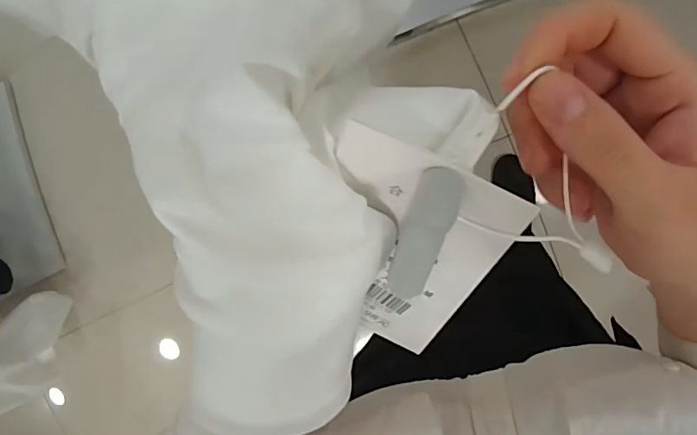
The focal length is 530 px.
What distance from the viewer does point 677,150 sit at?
13.6 cm

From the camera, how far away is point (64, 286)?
4.863 feet

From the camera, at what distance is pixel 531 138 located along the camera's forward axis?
0.15m

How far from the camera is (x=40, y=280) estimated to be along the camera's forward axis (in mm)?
1491

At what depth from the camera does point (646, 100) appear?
140 millimetres

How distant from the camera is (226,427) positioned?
220 mm

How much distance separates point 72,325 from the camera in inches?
59.22
